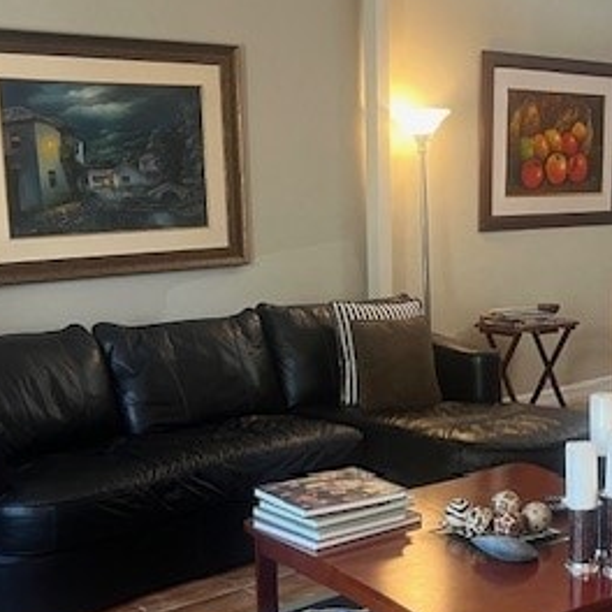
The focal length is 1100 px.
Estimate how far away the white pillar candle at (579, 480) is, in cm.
240.4
